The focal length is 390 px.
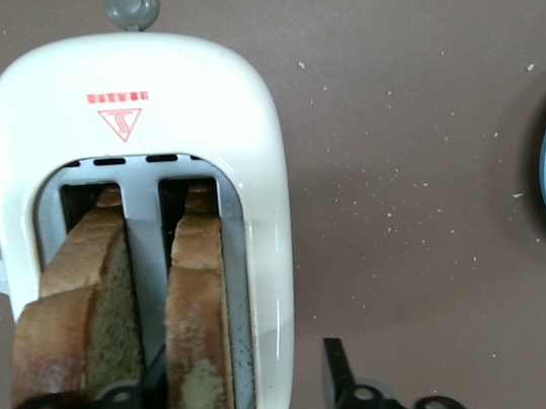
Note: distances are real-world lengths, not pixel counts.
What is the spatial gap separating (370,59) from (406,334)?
0.25 m

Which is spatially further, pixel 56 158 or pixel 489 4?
pixel 489 4

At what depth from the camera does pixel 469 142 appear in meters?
0.34

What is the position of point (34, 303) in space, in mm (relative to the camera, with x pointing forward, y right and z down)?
(122, -74, 31)

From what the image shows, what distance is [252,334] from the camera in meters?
0.18

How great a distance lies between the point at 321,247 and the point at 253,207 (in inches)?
7.39

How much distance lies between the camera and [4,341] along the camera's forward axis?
343 millimetres

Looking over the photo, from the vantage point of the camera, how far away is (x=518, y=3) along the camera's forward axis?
319 mm

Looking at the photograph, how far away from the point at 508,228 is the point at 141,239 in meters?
0.33

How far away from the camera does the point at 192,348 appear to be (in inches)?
4.64

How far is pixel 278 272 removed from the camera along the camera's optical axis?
181 mm

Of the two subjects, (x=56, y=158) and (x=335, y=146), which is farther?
(x=335, y=146)

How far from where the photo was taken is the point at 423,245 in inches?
13.94

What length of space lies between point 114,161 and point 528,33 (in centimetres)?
34.5

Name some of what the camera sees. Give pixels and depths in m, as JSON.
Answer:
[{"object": "bread slice", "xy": [195, 346], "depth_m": 0.118}]

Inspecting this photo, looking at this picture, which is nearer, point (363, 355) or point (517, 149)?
point (517, 149)

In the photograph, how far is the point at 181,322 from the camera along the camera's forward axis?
0.12 meters

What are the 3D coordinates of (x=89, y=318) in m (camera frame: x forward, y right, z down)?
(0.122, -0.057, 0.035)
